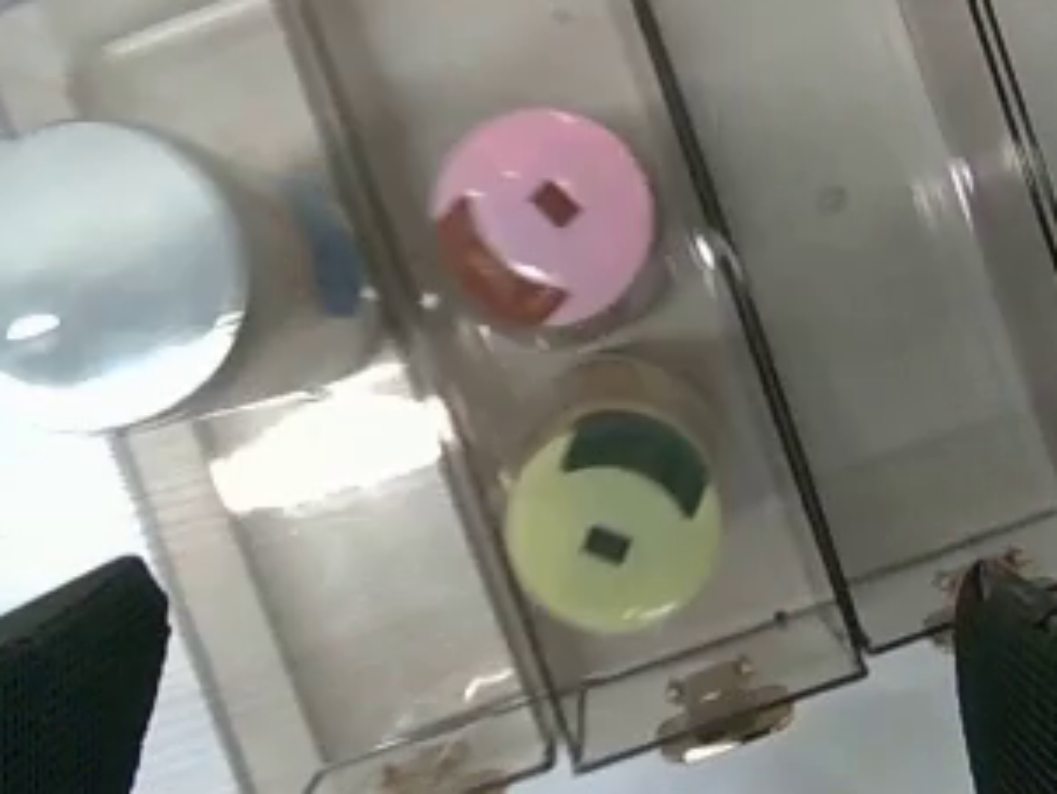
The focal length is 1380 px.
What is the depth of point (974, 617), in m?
0.137
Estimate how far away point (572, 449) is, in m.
0.295
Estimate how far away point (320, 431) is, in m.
0.405
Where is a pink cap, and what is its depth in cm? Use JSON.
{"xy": [540, 208], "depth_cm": 29.0}
